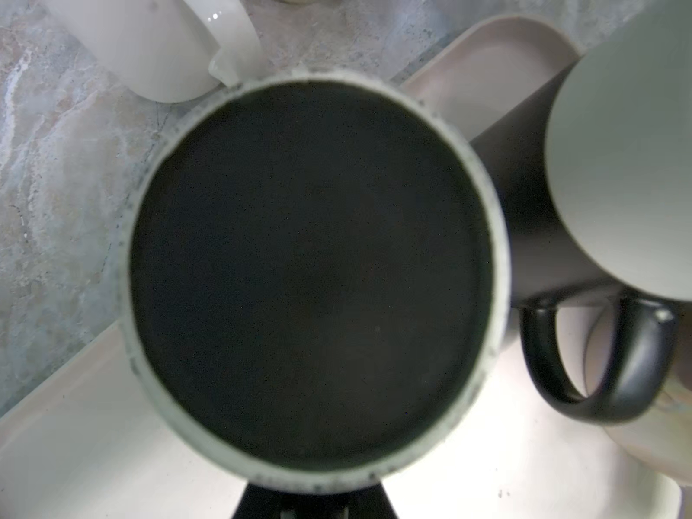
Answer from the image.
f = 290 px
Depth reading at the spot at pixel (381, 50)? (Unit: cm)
16.9
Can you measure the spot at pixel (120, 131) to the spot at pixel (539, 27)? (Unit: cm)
22.9
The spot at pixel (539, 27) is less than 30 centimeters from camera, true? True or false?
true
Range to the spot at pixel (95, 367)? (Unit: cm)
14.2
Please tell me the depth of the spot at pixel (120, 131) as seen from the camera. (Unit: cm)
15.7
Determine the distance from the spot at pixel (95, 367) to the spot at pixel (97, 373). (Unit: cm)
0.3
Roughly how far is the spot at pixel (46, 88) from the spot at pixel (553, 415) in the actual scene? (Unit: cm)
32.7
